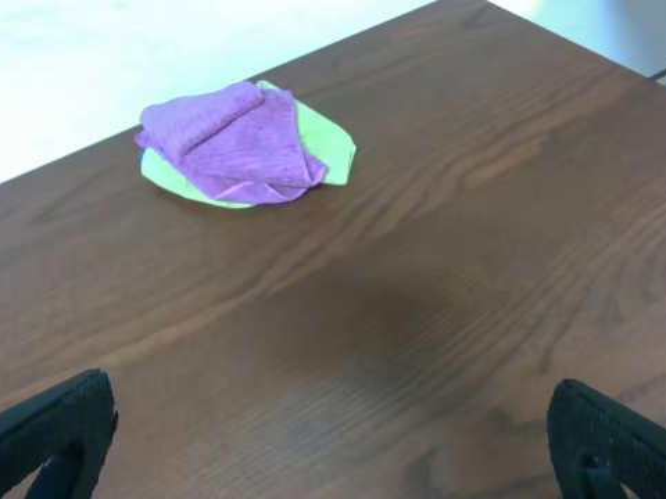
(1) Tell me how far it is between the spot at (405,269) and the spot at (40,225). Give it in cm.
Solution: 41.4
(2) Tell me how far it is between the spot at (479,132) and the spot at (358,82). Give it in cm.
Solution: 18.2
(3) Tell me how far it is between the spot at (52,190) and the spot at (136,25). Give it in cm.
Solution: 23.0
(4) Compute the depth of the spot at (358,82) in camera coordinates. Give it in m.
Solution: 0.594
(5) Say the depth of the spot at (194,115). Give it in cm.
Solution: 46.3
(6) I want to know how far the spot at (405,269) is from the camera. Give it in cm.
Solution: 40.6
